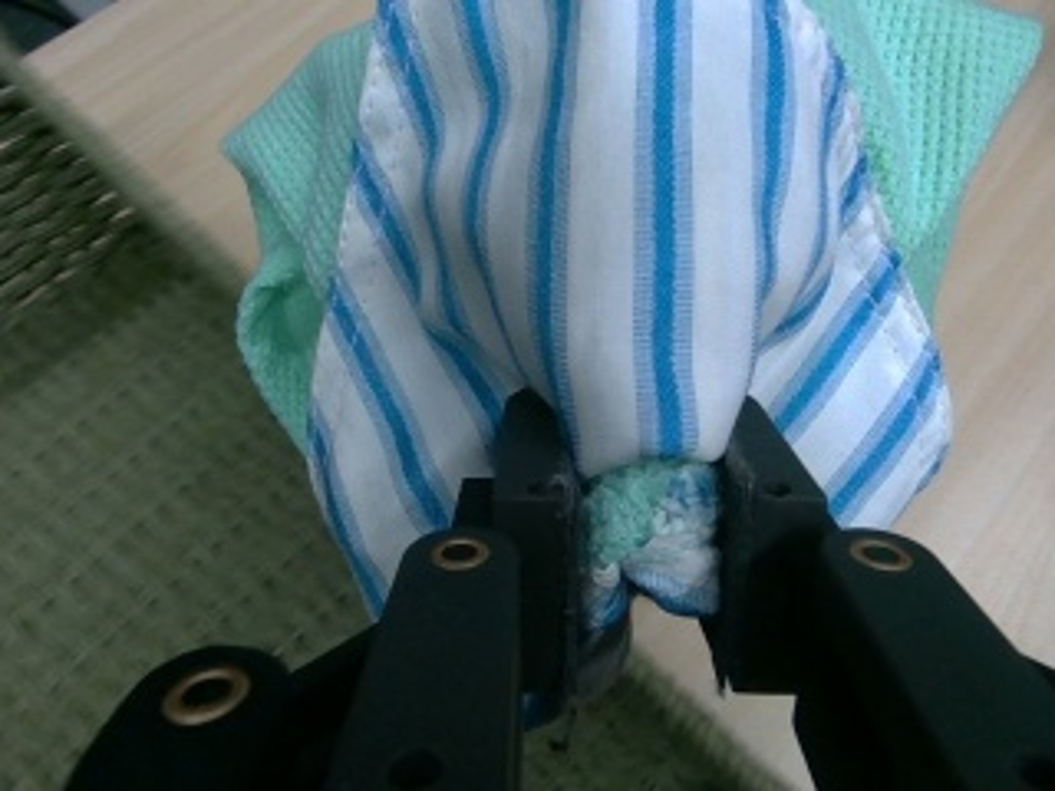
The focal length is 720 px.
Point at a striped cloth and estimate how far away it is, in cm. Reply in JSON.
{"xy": [618, 252], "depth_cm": 8.3}
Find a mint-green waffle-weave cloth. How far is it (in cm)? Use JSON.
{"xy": [934, 54], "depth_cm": 13.3}
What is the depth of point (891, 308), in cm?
10.9
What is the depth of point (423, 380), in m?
0.115
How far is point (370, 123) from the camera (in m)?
0.112
